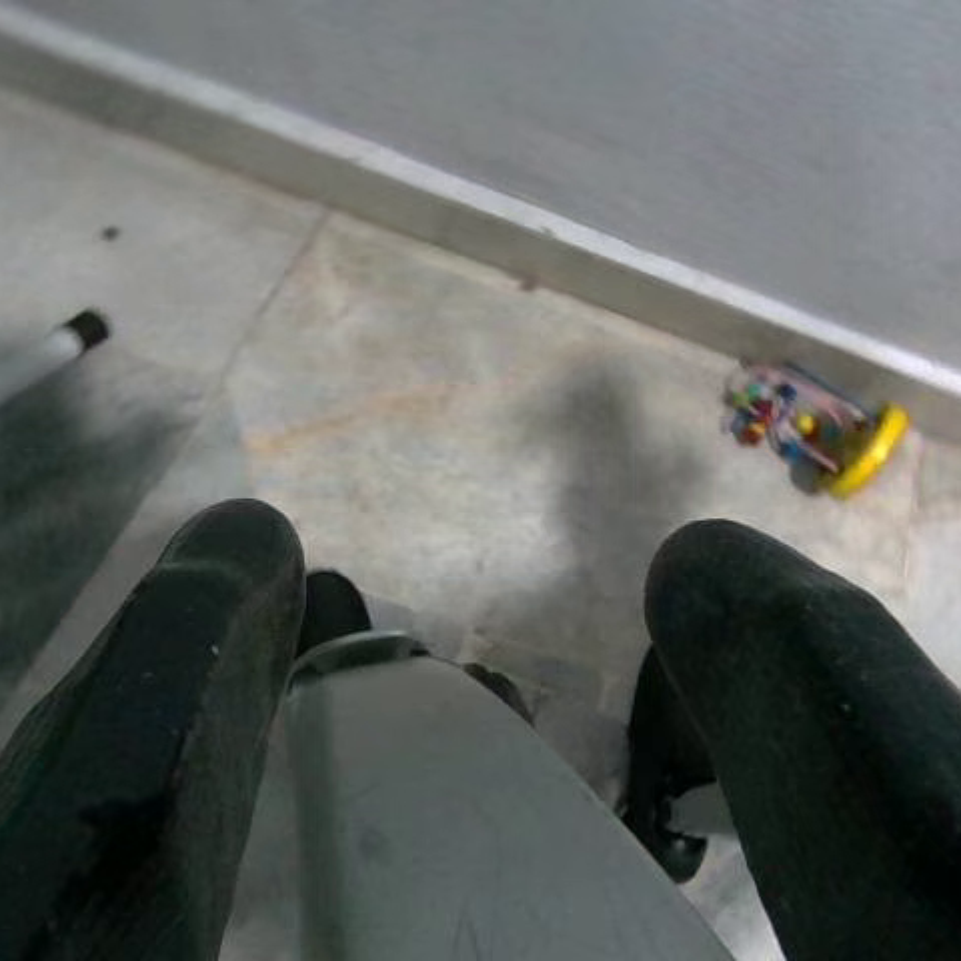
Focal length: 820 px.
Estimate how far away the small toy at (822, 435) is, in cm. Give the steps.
True span ≈ 13.2 cm
Opposite edges: (726, 399), (885, 460)
Apparent span = √((885 − 726)² + (460 − 399)²) = 170 px
Depth = focal length × true span ÷ apparent span = 820 × 13.2 ÷ 170 = 63.7 cm
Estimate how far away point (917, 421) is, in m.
0.70
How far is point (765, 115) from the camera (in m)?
0.45
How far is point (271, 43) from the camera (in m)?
0.53
